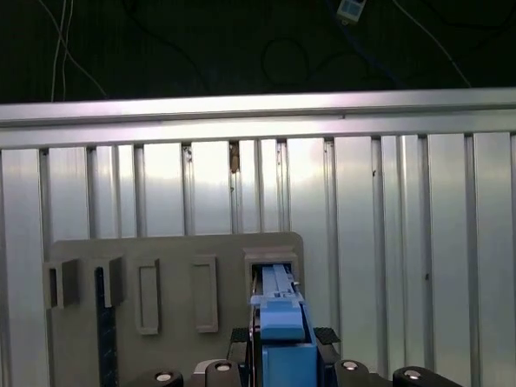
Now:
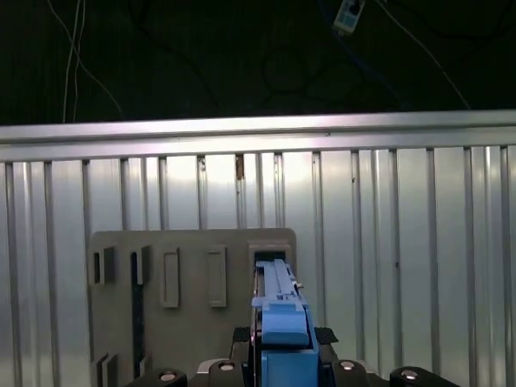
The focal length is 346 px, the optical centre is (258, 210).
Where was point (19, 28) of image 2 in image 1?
[2, 17]
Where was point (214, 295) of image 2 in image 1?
[202, 318]
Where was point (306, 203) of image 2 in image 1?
[316, 201]
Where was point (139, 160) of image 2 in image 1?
[110, 149]
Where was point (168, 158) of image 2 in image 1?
[146, 147]
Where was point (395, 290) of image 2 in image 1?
[426, 308]
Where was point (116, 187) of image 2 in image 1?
[82, 183]
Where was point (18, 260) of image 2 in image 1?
out of view
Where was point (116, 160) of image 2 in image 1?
[82, 149]
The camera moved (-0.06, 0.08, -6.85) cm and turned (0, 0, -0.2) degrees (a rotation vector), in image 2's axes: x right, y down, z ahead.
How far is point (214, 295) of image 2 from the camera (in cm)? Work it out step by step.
In image 1: (202, 318)
Lens distortion: small
Without the rotation = (202, 318) rotated by (0, 0, 0.2) degrees = (202, 318)
Shift in y = 318 - 295 = 23 px
Pixels from centre = 318 - 210 = 108 px
Depth = (focal length * move down - pixels from centre * move ahead) / shift = (346 * 0.08 - 108 * (-6.85)) / 23 = (27.68 - (-739.8)) / 23 = 767.48 / 23 = 33.4 cm
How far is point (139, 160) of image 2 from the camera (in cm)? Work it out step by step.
In image 1: (110, 149)
Lens distortion: small
Without the rotation = (110, 149) rotated by (0, 0, 0.2) degrees = (110, 148)
Shift in x = 110 - 139 = -29 px
Pixels from centre = 110 - 258 = -148 px
Depth = (focal length * move right - pixels from centre * move ahead) / shift = (346 * (-0.06) - (-148) * (-6.85)) / (-29) = (-20.76 - 1013.8) / (-29) = -1034.56 / (-29) = 35.7 cm
